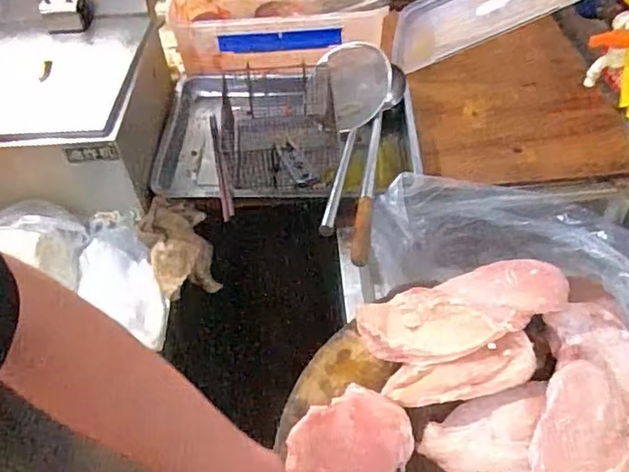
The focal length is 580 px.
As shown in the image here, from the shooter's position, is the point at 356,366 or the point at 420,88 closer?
the point at 356,366

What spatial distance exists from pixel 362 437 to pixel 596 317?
0.289 metres

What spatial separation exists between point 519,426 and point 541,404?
0.032 m

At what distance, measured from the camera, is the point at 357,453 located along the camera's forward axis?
557 mm

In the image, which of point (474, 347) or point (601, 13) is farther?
point (601, 13)

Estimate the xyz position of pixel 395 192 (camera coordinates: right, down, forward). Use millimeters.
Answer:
(125, -67, 878)

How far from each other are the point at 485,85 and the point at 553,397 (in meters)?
0.742

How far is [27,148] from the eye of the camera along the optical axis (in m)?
0.788

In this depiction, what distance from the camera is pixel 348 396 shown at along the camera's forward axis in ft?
1.932

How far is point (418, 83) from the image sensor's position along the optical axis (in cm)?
112.9

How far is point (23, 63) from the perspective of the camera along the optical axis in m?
0.955

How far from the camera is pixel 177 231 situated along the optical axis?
0.872 metres

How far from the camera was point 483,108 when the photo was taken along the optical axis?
1044mm

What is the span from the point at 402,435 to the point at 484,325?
0.466 ft

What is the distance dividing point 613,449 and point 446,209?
465mm

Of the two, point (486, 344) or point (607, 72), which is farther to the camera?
point (607, 72)

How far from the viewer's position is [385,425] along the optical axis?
22.48 inches

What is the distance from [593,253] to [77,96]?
2.855 ft

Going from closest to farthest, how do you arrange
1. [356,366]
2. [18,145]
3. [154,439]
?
[154,439], [356,366], [18,145]

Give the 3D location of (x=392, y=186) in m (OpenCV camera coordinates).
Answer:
(0.119, -0.075, 0.874)

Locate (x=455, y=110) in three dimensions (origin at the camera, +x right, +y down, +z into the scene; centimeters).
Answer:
(27.4, -24.2, 110.8)

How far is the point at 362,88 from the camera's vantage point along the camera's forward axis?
3.425 feet

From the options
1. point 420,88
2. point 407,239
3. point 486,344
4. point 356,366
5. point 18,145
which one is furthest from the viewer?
point 420,88
